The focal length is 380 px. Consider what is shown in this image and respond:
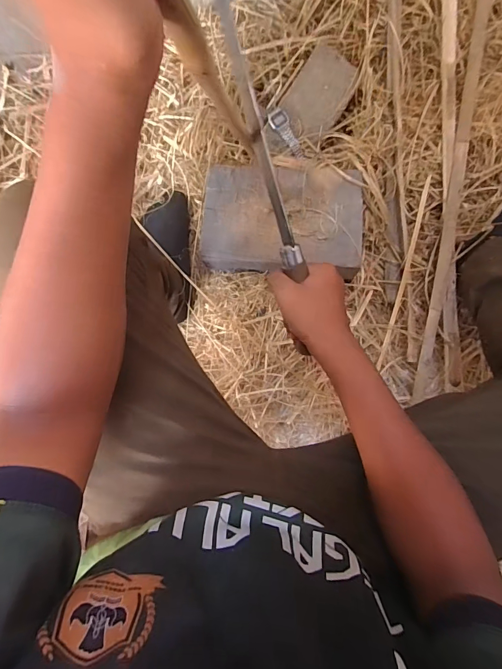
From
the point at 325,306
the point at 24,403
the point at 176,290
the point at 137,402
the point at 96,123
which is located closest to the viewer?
the point at 96,123

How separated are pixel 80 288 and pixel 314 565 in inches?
10.68

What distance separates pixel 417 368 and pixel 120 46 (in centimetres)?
66.6

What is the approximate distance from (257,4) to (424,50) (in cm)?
31.4

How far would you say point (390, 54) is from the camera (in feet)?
2.25

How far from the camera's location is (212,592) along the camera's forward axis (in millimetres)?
252

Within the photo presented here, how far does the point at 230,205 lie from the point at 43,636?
61.3cm

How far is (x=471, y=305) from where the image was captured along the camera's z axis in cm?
60.6

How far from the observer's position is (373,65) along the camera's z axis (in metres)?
0.72

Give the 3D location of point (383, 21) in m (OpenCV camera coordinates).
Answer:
(0.239, -0.566, 0.688)

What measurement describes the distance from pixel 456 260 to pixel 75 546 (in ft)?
2.34

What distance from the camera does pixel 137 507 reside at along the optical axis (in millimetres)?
367

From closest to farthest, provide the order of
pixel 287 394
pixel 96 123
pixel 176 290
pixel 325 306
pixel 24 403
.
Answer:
pixel 96 123 < pixel 24 403 < pixel 325 306 < pixel 176 290 < pixel 287 394

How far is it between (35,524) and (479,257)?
0.72 m

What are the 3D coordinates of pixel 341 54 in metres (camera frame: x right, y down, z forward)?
(0.172, -0.529, 0.719)

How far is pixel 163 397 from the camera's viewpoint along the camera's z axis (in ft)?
1.16

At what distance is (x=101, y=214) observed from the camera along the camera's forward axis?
0.22 meters

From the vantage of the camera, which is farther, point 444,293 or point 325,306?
point 444,293

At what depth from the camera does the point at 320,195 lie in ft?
2.13

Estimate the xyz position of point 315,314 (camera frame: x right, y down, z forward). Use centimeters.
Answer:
(6.4, -1.9, 37.5)

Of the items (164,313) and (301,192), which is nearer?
(164,313)

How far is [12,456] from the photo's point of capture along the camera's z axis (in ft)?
0.80
